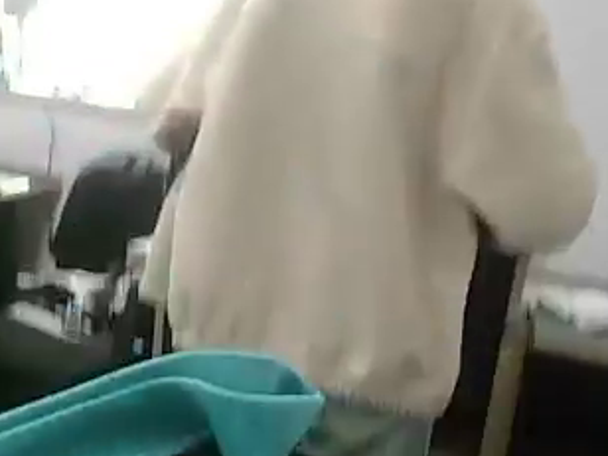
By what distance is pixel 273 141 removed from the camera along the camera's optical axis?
932 mm

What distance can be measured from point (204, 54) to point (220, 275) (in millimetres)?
264

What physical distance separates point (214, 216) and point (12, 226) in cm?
144.2

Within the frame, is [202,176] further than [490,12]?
Yes

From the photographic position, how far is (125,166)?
1.889 m

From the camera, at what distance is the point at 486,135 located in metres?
0.860

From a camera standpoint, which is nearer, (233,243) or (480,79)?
(480,79)

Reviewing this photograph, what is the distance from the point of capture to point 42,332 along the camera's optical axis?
2.013 metres

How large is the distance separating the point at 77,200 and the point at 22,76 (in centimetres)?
78.0

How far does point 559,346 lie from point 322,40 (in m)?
0.828

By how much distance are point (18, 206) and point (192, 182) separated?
4.662 ft

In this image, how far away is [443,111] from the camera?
2.889ft

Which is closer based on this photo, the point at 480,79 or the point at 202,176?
the point at 480,79

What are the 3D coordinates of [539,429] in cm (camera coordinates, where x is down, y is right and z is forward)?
(38.3, 44.9, 169.1)

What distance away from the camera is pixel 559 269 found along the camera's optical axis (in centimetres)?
182.8

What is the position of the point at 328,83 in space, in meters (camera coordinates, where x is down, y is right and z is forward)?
(-0.141, 0.024, 0.897)

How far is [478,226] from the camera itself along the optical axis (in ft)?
3.032

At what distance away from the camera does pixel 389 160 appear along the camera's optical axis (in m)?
0.880

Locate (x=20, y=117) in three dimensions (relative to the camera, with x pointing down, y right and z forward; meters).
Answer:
(-0.304, -0.784, 2.511)

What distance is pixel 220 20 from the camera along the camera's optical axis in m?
1.034

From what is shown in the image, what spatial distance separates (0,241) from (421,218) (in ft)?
5.240
